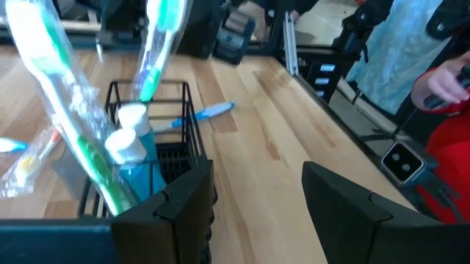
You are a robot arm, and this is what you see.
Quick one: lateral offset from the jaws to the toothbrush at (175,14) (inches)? 2.1 inches to the left
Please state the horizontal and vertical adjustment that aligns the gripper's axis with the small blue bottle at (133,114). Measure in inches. 3.7 inches to the left, then 0.2 inches up
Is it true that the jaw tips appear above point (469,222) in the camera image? yes
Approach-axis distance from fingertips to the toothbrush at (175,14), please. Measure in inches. 3.4 inches
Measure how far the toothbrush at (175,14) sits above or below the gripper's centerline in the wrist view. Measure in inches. 3.1 inches up
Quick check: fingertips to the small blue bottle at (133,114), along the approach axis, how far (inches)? 3.5 inches
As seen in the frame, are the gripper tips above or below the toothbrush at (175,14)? below
